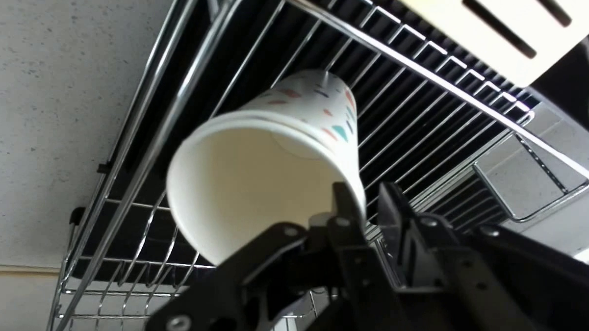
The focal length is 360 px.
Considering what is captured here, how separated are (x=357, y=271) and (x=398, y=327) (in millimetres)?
22

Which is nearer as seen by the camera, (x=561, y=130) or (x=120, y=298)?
(x=120, y=298)

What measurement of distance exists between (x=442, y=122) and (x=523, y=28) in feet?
0.619

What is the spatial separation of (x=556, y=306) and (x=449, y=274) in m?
0.035

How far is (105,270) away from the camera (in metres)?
0.367

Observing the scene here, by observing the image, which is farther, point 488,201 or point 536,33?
point 488,201

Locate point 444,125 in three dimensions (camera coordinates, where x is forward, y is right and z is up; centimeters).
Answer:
(30.8, 12.9, 3.4)

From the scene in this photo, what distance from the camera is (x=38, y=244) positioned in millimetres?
450

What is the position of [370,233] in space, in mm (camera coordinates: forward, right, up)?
(119, 25, -23)

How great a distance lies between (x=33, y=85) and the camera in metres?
0.299

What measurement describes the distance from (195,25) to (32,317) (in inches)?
24.08

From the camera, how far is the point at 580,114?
175 millimetres

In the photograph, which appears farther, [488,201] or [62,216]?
[62,216]

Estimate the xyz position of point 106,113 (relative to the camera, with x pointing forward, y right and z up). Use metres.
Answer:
(0.331, -0.172, 0.048)

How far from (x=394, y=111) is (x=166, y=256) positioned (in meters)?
0.261

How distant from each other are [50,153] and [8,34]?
124mm

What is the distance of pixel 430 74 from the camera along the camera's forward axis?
162mm

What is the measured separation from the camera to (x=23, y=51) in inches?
10.90

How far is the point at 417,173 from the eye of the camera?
1.171 feet

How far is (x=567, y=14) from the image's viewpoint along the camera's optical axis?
121mm

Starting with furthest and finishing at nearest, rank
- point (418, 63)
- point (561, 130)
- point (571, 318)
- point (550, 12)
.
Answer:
point (561, 130) > point (418, 63) > point (550, 12) > point (571, 318)

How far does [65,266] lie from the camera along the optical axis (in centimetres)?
36.9

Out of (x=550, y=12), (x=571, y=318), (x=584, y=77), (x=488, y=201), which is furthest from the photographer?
(x=488, y=201)
